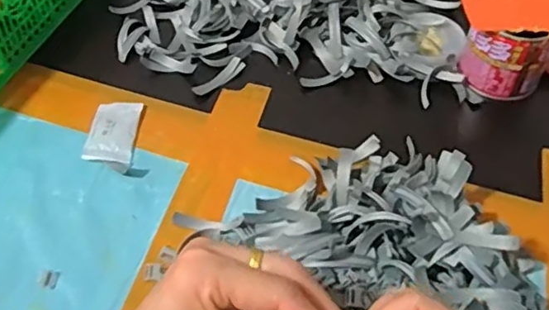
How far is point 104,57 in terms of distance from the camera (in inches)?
21.30

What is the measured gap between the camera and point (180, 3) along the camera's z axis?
23.22 inches

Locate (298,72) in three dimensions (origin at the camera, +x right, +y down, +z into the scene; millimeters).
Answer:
(20, -77, 536)

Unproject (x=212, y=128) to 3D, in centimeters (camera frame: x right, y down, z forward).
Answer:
(-5.4, -2.4, 50.2)

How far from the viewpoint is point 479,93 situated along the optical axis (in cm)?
51.9

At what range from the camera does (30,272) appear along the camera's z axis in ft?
1.363

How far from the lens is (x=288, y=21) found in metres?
0.557

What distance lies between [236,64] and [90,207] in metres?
0.186

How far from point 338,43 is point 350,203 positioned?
0.176 m

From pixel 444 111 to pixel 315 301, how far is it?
305mm

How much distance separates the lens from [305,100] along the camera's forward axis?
534mm

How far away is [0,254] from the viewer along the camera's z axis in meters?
0.424

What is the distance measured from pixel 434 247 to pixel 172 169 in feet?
0.665

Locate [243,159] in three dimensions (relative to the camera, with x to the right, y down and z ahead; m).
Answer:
(-0.026, 0.002, 0.484)

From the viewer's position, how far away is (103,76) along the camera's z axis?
0.533 metres

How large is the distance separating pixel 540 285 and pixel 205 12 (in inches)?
14.40

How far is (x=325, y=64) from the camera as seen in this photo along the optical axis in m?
0.539
